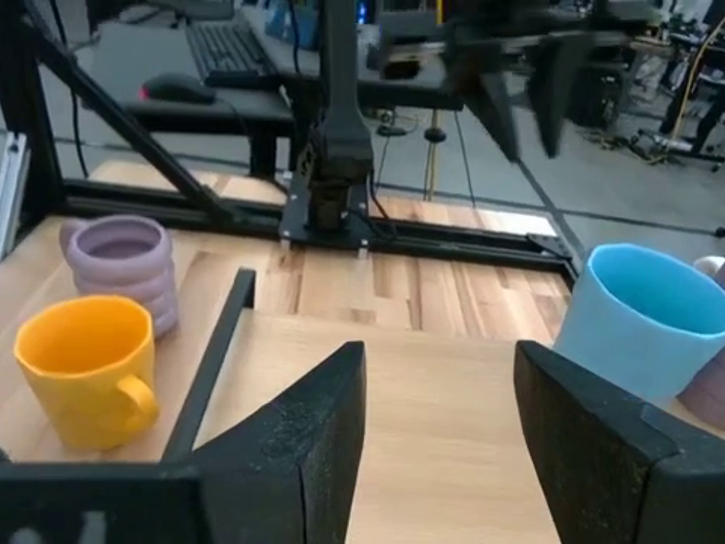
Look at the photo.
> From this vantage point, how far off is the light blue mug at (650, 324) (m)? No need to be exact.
That's 0.26 metres.
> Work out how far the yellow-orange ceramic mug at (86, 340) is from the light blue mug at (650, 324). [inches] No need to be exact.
Looks like 16 inches.
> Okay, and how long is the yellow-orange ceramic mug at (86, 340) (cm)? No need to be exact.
12 centimetres.
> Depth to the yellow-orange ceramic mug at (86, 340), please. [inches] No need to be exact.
It's about 15 inches away.
